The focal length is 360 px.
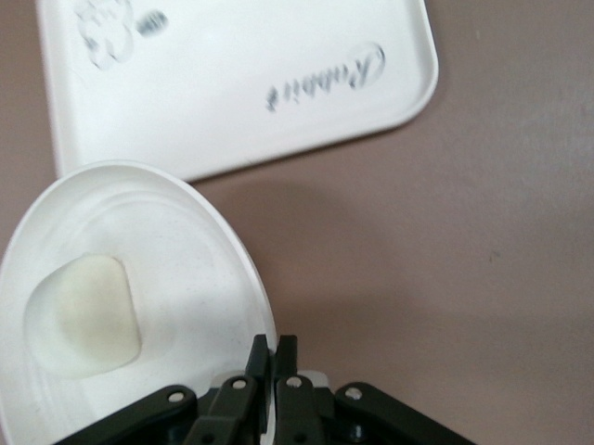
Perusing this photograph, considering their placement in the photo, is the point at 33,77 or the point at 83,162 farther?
the point at 33,77

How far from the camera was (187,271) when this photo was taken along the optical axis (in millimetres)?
197

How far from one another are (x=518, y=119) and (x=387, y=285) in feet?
0.414

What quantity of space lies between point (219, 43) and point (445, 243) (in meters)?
0.215

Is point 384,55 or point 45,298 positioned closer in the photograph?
point 45,298

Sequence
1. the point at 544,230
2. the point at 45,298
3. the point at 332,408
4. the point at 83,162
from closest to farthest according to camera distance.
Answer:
the point at 332,408 < the point at 45,298 < the point at 544,230 < the point at 83,162

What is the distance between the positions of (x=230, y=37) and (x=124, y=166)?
0.139 m

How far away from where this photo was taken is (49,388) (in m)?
0.209

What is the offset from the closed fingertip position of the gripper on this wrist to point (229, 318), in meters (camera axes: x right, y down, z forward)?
(-0.026, -0.010, 0.025)

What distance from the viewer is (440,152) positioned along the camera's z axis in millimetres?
223

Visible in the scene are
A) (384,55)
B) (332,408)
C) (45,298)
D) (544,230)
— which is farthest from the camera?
(384,55)

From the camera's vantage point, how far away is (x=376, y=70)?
0.233 meters

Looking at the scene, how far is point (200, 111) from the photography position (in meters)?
0.269

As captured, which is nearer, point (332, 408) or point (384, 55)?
point (332, 408)

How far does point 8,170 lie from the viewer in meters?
0.329

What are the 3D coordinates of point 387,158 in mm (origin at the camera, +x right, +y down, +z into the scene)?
(57, -43, 232)

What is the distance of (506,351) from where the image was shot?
0.681 feet

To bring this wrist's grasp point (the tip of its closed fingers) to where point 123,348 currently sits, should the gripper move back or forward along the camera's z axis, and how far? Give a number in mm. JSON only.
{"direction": "forward", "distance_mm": 33}

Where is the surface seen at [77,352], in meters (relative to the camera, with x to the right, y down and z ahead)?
(-0.115, 0.067, 0.184)

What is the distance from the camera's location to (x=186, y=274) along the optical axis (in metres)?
0.197

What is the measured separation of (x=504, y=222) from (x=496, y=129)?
0.184 ft

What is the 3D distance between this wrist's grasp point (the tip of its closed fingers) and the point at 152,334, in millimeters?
84

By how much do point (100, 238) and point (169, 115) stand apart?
11.7 centimetres

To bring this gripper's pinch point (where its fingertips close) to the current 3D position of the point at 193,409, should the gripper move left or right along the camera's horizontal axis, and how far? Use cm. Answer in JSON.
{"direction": "left", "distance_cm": 2.2}

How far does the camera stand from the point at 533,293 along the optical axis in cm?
20.5

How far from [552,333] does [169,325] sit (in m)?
0.217

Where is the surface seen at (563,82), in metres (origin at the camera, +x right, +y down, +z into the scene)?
(0.152, -0.081, 0.204)
